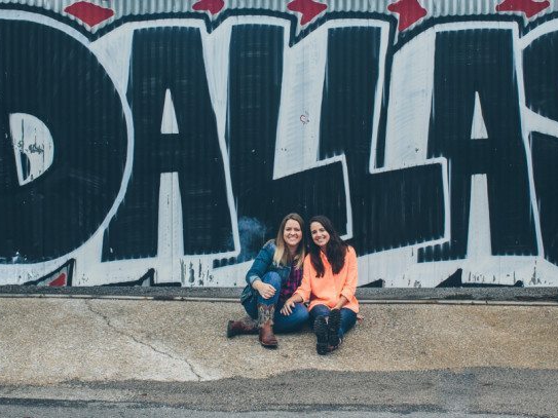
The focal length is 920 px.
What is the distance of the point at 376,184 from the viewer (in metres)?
8.25

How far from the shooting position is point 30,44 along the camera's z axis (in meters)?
8.30

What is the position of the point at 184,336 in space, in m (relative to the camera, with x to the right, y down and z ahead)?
(-0.77, 1.04, 7.55)

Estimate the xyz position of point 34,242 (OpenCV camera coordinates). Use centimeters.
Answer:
(-221, 31, 832)

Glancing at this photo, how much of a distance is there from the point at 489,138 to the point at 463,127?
0.81ft

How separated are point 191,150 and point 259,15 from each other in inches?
52.8

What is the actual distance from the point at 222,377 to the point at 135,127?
8.66 ft

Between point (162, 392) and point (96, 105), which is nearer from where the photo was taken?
point (162, 392)

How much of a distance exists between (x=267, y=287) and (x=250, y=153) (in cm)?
155

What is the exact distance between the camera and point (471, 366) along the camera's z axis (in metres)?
6.99

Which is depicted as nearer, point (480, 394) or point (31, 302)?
point (480, 394)

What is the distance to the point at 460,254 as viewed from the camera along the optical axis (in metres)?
8.26

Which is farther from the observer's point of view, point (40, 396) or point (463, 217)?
point (463, 217)

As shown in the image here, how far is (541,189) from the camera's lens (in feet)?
27.1

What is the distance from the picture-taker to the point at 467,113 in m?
8.25

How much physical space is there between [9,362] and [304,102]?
334cm

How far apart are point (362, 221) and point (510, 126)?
156 centimetres

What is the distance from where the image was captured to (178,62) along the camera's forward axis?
824 cm

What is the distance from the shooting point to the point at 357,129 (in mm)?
8228

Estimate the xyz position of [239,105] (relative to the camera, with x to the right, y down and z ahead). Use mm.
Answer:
(-348, -925, 8238)

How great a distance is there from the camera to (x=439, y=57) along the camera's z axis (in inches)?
325
